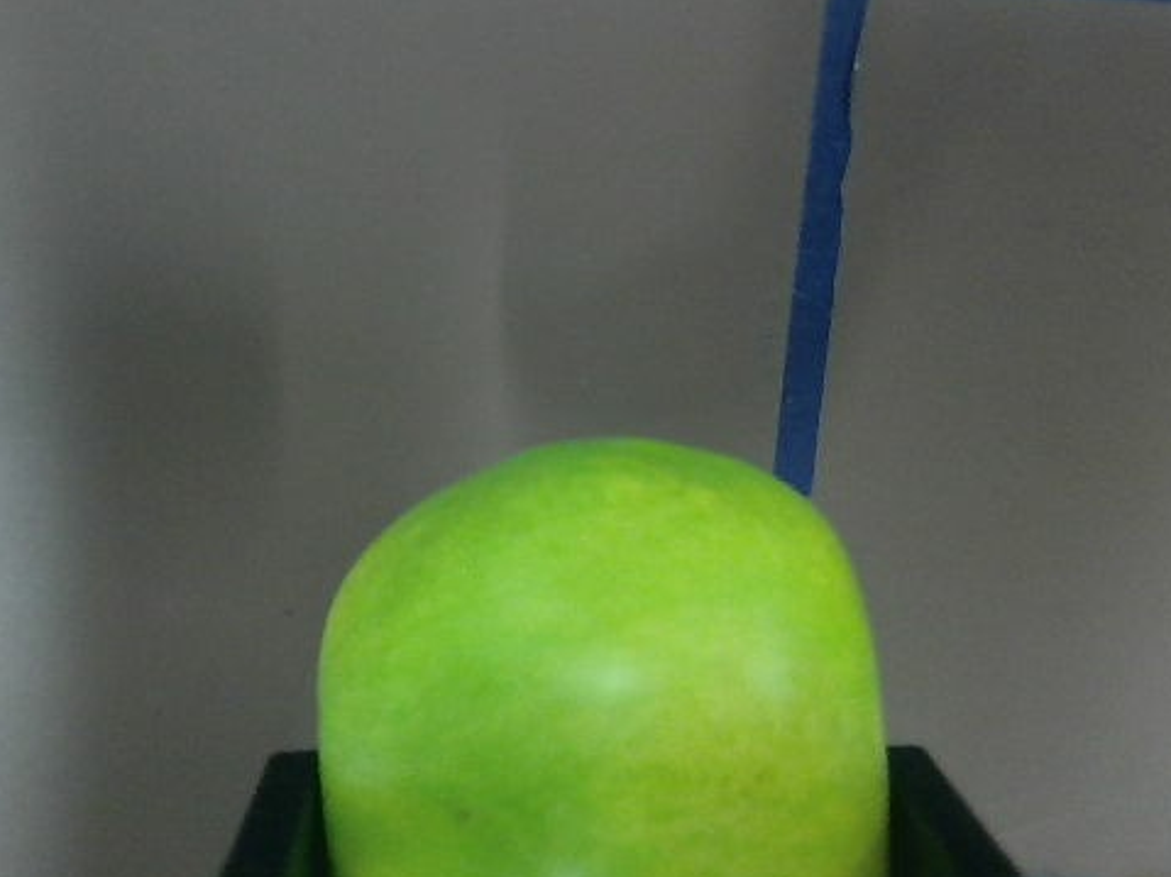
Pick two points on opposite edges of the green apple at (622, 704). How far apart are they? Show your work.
Physical size ≈ 6.9 cm
Edge pixels: (319, 704), (878, 704)
Size in pixels = 878 − 319 = 559 px
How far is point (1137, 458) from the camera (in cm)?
27.3
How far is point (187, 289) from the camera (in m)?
0.243
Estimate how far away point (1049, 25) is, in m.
0.251
